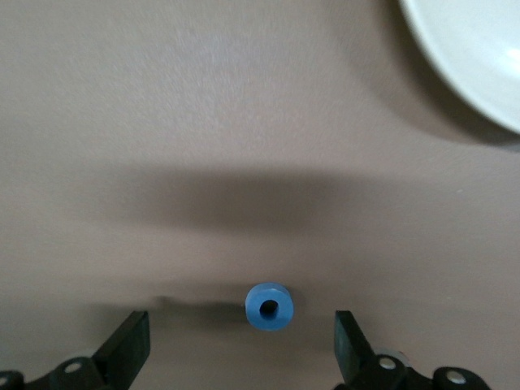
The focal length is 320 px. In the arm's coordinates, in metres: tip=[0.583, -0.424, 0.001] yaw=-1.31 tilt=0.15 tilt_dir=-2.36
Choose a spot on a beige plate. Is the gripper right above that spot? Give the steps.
Beige plate: at (478, 65)
Where the gripper would land: (242, 316)
Error right in the picture ~ 0.117 m
Error up in the picture ~ 0.125 m
Picture right, in the arm's axes = (cos(yaw), sin(yaw)) = (cos(-1.31), sin(-1.31)) = (0.258, -0.966)
Picture up, in the arm's axes = (-sin(yaw), cos(yaw)) = (0.966, 0.258)
Move = error right * picture right + error up * picture up = 0.117 * (0.258, -0.966) + 0.125 * (0.966, 0.258) = (0.151, -0.081) m
Goal = tip + move = (0.583, -0.424) + (0.151, -0.081) = (0.734, -0.505) m
Length of the move = sqrt(0.151**2 + (-0.081)**2) = 0.171 m
Lined up (within 0.02 m)? 0.171 >= 0.02, so no
